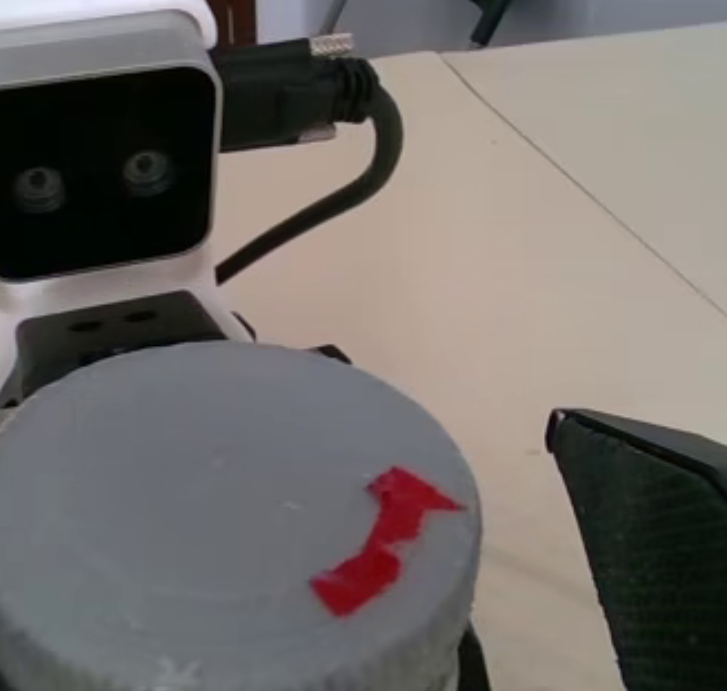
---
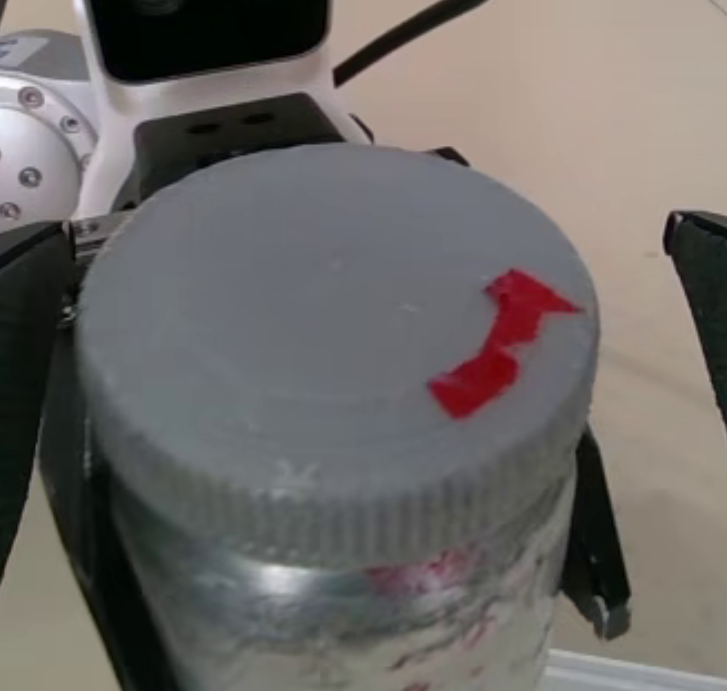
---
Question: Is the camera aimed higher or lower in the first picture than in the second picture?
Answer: higher

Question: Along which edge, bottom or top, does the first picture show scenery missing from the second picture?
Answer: top

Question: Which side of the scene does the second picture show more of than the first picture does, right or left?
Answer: left

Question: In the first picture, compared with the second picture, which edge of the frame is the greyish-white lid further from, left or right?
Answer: right

